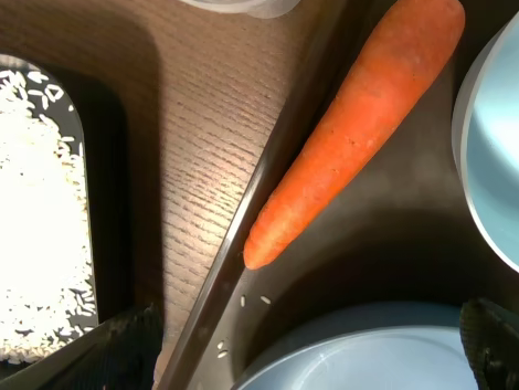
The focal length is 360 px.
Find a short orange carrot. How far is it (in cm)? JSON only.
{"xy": [411, 45], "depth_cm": 12.5}
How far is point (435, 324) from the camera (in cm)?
14.6
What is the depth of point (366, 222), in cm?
17.7
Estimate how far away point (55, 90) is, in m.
0.16
